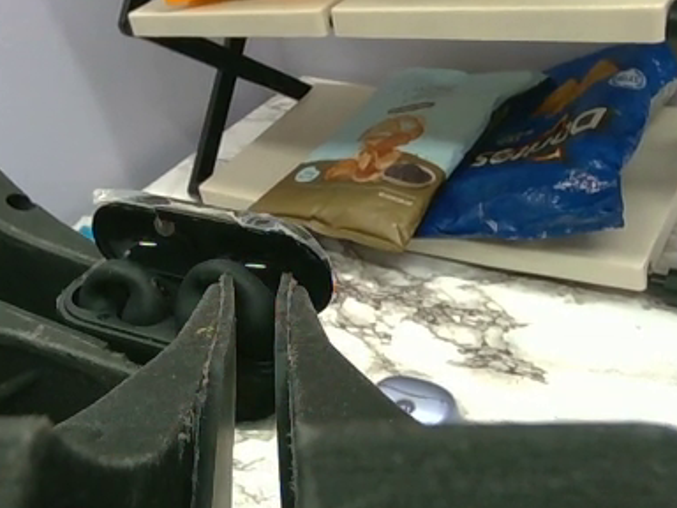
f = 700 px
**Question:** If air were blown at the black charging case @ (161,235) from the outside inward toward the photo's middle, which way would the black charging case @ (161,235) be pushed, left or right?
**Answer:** right

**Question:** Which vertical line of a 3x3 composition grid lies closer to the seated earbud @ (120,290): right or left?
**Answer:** left

